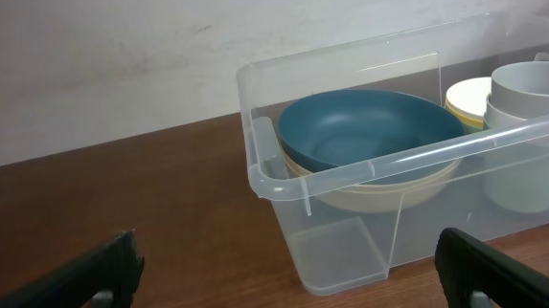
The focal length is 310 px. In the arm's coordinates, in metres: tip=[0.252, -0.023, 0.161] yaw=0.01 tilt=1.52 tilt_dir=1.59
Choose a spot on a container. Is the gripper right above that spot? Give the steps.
Container: pixel (349, 244)
Going straight down, the gripper lands: below the picture
Gap right in the picture ~ 0.026 m
Gap up in the picture ~ 0.098 m
Picture right, in the arm's axes = (cos(yaw), sin(yaw)) = (cos(0.01), sin(0.01)) = (1.000, 0.010)
Picture up, in the arm's axes = (-sin(yaw), cos(yaw)) = (-0.010, 1.000)
Move = gap right * picture right + gap up * picture up = 0.026 * (1.000, 0.010) + 0.098 * (-0.010, 1.000) = (0.025, 0.098) m
New position = tip + move = (0.252, -0.023) + (0.025, 0.098) = (0.277, 0.075) m
Distance to move = sqrt(0.025**2 + 0.098**2) = 0.101 m
Lined up (within 0.02 m)? 0.101 >= 0.02, so no
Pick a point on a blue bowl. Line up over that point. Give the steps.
Blue bowl: pixel (344, 127)
Going straight down, the gripper lands: below the picture
Gap right in the picture ~ 0.051 m
Gap up in the picture ~ 0.312 m
Picture right, in the arm's axes = (cos(yaw), sin(yaw)) = (cos(0.01), sin(0.01)) = (1.000, 0.010)
Picture up, in the arm's axes = (-sin(yaw), cos(yaw)) = (-0.010, 1.000)
Move = gap right * picture right + gap up * picture up = 0.051 * (1.000, 0.010) + 0.312 * (-0.010, 1.000) = (0.048, 0.313) m
New position = tip + move = (0.252, -0.023) + (0.048, 0.313) = (0.300, 0.290) m
Distance to move = sqrt(0.048**2 + 0.313**2) = 0.317 m
Lined up already (within 0.02 m)? 0.317 >= 0.02, so no
